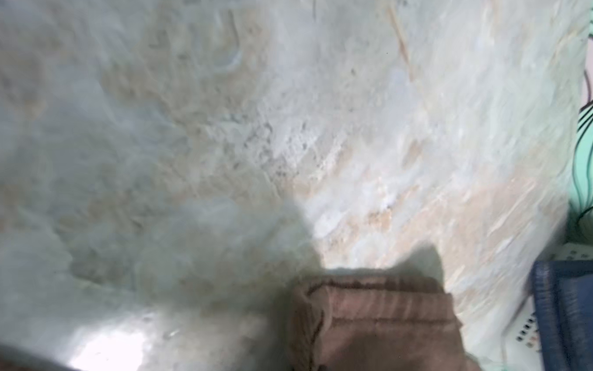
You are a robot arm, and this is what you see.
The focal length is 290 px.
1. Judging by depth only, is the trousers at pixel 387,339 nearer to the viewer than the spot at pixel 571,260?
yes
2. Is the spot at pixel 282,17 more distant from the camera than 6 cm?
yes
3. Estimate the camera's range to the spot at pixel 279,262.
roughly 9.6 cm
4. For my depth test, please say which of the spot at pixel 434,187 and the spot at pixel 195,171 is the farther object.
the spot at pixel 434,187
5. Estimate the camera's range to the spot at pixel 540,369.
roughly 38.9 cm
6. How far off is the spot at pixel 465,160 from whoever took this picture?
roughly 15.4 cm
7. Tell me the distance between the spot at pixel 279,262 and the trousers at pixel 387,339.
roughly 8.0 cm
